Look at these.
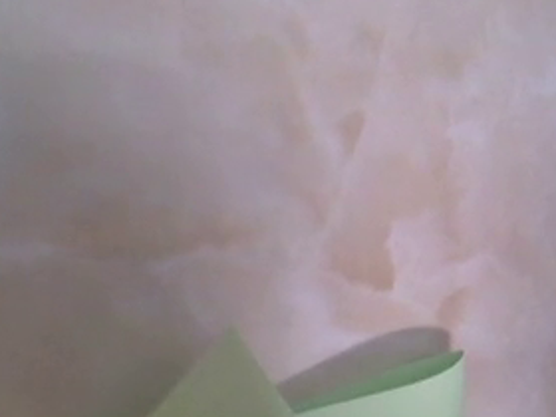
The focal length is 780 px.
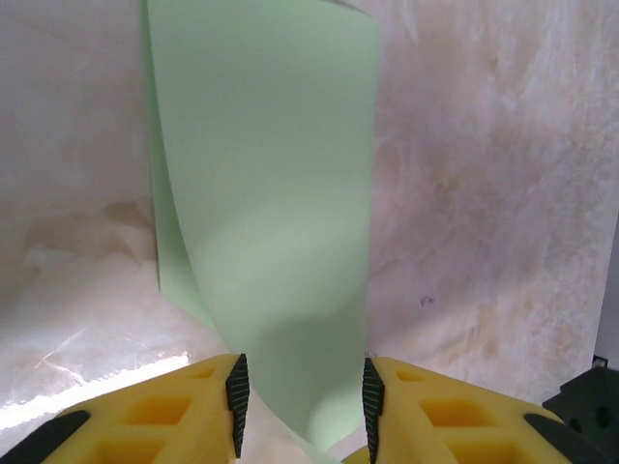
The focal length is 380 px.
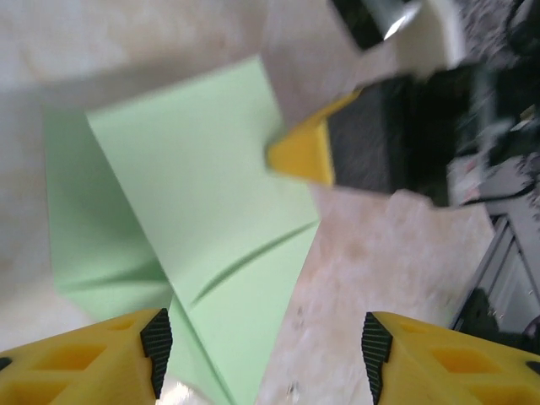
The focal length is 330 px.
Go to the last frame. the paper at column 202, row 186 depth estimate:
16.4 cm
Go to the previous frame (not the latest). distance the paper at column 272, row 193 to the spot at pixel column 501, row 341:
26.3 cm
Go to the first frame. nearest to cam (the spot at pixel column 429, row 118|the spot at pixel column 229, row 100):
The spot at pixel column 229, row 100
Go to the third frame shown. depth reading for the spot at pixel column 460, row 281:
42.6 cm
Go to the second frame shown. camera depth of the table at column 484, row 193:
25.4 cm
